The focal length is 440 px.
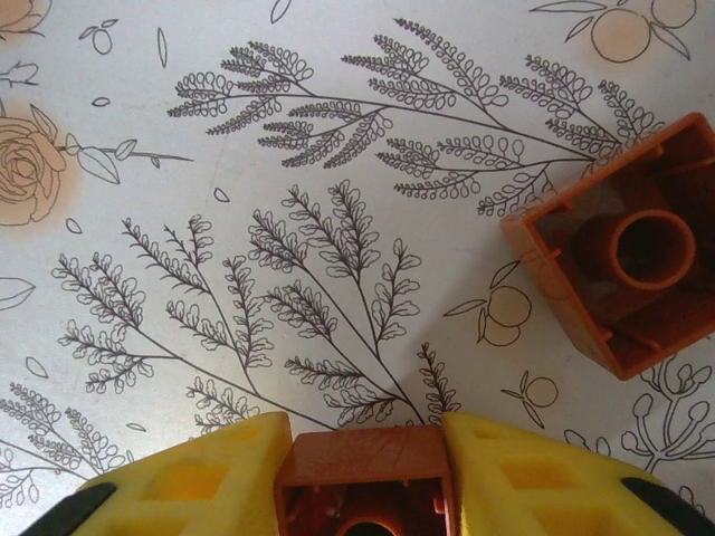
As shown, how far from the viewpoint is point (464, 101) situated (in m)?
0.092

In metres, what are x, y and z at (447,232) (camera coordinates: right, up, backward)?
(0.019, 0.008, -0.095)

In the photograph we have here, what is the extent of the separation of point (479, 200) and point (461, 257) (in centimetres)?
1.3

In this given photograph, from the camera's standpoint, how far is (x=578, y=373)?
94 millimetres

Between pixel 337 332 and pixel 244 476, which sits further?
pixel 337 332

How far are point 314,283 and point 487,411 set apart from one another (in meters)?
0.048

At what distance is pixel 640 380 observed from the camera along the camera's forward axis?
93 mm

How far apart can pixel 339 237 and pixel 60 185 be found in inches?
2.68

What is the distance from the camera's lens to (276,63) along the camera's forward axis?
0.313ft

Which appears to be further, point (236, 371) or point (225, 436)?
point (236, 371)

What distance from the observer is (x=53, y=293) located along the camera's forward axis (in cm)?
10.5

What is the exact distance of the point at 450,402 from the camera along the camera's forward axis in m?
0.098

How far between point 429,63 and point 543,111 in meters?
0.026

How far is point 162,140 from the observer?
9.9cm

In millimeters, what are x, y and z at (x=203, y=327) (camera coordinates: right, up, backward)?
(-37, -14, -102)

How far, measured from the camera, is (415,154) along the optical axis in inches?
3.71

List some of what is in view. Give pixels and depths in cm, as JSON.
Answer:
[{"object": "brown-orange lego", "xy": [363, 463], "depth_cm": 7.9}]
